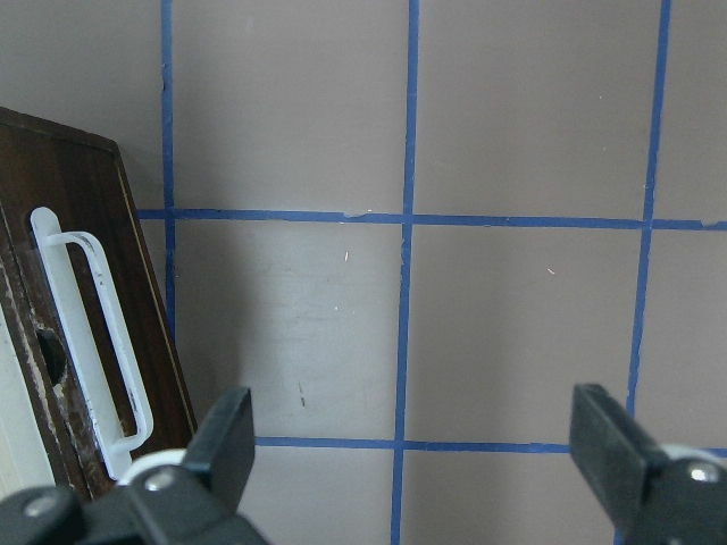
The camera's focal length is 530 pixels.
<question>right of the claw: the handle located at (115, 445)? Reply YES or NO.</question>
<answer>NO.</answer>
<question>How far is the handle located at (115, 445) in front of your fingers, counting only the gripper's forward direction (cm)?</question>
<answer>Estimated 19.3 centimetres.</answer>
